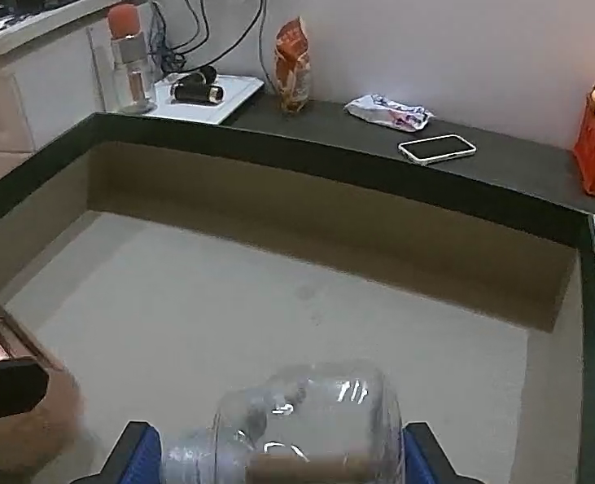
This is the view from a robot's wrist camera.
<question>Tell me if point (484, 176) is farther away than point (435, 66).</question>
<answer>No.</answer>
<question>How far from the camera would you say point (485, 198) is (centimeters)?</question>
<answer>22.1</answer>
<question>Camera distance of point (56, 363) (centimeters)?</question>
<answer>16.6</answer>
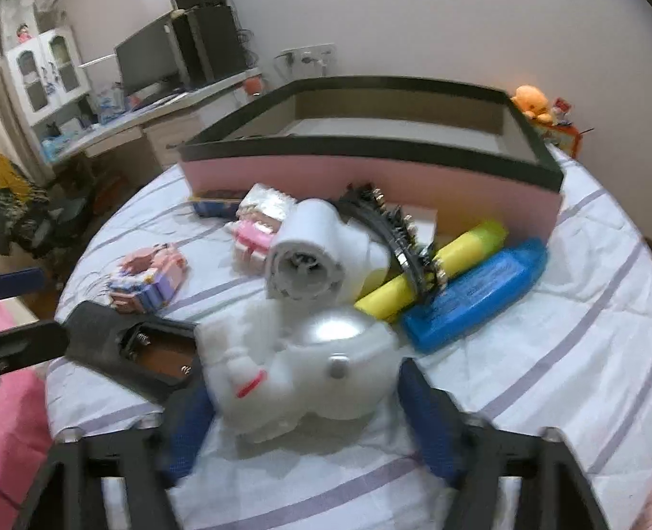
<question>Tell me if point (411, 67) is farther away than point (135, 385).</question>
<answer>Yes.</answer>
<question>How far from the camera would you say point (431, 61) is (centimeters)?</question>
<answer>97.5</answer>
<question>Camera distance of point (185, 75) (centimeters)?</question>
<answer>94.8</answer>
